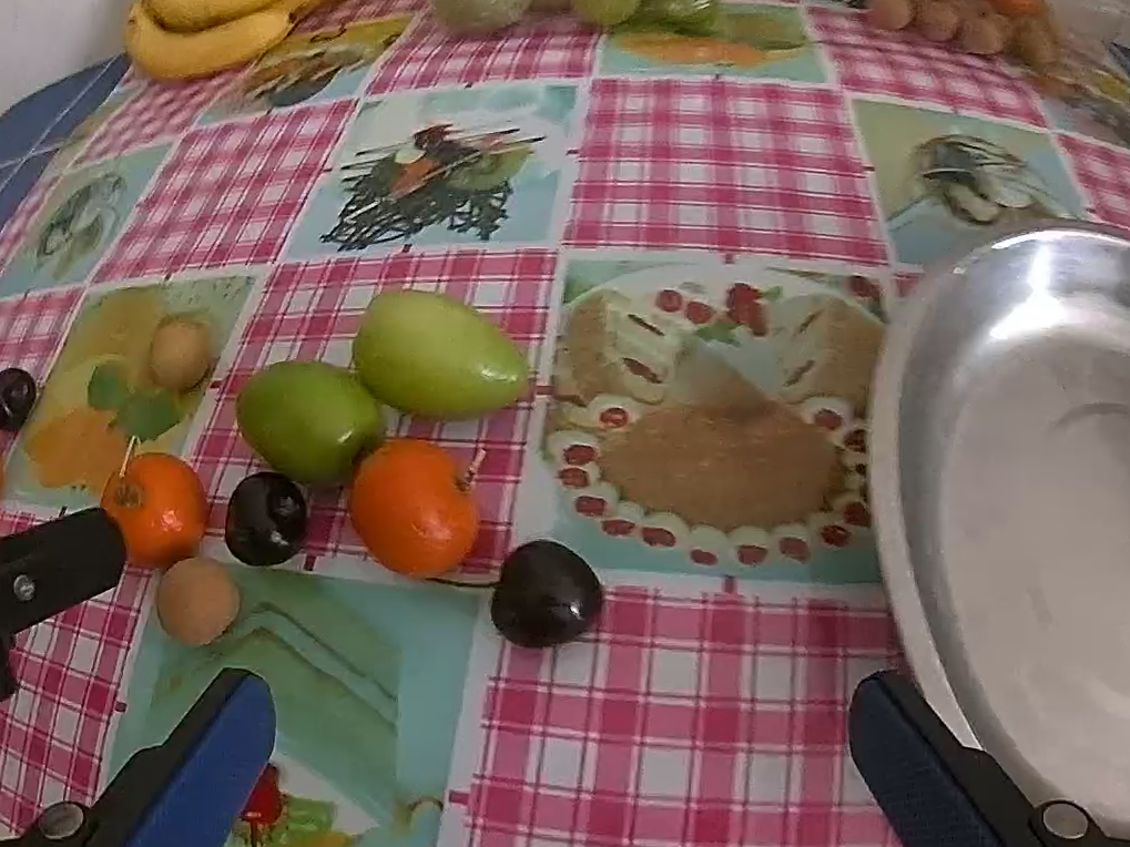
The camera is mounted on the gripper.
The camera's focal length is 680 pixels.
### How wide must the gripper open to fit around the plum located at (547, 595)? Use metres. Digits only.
0.027

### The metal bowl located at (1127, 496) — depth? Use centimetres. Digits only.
16.9

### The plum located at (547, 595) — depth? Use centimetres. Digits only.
16.5

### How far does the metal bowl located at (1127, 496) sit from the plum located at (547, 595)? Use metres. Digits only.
0.195

